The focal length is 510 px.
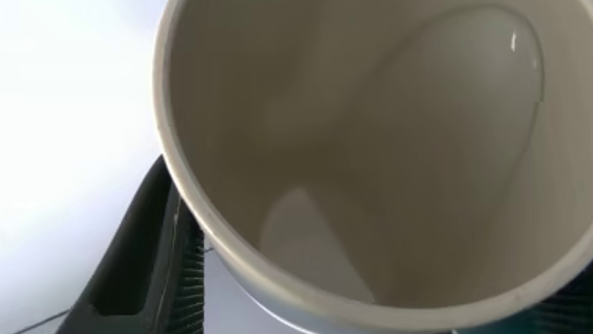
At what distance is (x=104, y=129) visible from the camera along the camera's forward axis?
0.38 metres

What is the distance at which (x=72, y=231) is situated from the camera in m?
0.45

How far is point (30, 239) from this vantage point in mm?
428

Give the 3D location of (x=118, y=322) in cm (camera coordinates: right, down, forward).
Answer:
(-2.7, 2.4, 7.7)

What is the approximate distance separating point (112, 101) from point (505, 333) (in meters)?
0.29

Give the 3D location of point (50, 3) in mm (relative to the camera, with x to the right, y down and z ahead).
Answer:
(-139, -93, 294)

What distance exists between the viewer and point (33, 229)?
422 millimetres

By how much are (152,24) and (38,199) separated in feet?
0.56

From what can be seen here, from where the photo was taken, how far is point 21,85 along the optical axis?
1.056 ft

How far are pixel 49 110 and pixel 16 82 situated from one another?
0.03m

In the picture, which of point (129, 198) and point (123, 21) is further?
point (129, 198)

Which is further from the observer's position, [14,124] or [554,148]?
[14,124]

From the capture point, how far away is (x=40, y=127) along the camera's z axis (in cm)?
35.1

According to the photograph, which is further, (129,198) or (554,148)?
(129,198)

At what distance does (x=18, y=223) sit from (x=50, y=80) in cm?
14.2

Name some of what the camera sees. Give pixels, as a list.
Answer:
- cream cup [400,137]

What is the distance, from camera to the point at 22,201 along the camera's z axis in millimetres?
393

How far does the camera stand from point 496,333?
0.24 metres
